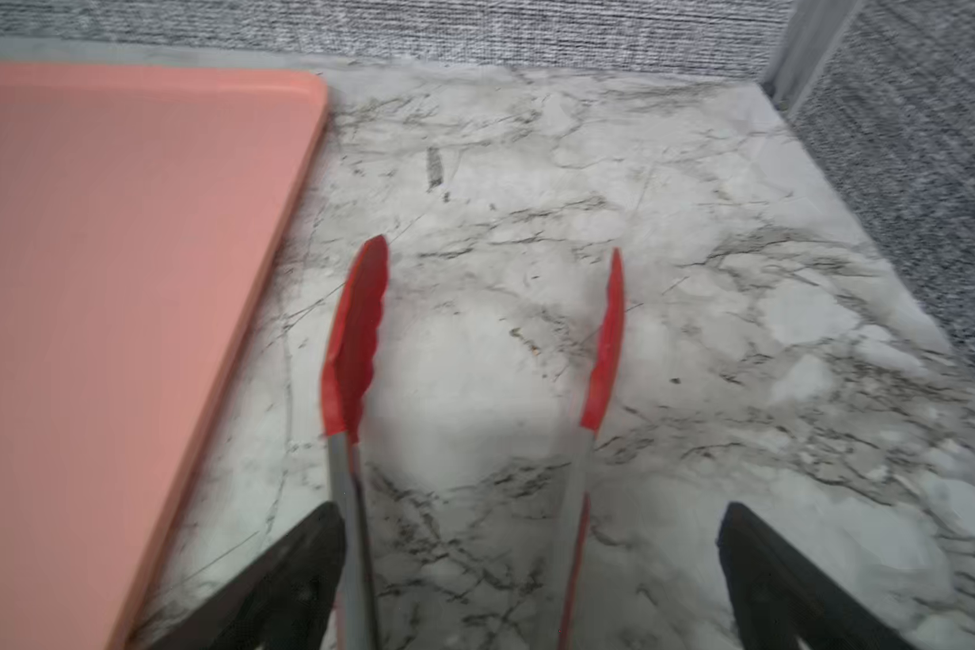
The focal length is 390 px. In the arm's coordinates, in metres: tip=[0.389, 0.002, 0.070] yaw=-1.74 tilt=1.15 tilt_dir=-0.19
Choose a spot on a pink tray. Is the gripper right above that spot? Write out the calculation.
Pink tray: pixel (151, 165)
Spot straight below the gripper: (517, 564)
Gap right in the picture ≈ -0.229 m
Gap up in the picture ≈ 0.192 m
Picture right, in the arm's axes = (cos(yaw), sin(yaw)) = (cos(-1.74), sin(-1.74)) = (-0.168, -0.986)
Picture up, in the arm's axes = (-sin(yaw), cos(yaw)) = (0.986, -0.168)
Move = gap right * picture right + gap up * picture up = -0.229 * (-0.168, -0.986) + 0.192 * (0.986, -0.168) = (0.228, 0.194) m
Target = tip + move = (0.389, 0.002) + (0.228, 0.194) = (0.617, 0.196) m
Distance to move = sqrt(0.228^2 + 0.194^2) = 0.299 m
Lined up (within 0.02 m)? 0.299 >= 0.02, so no
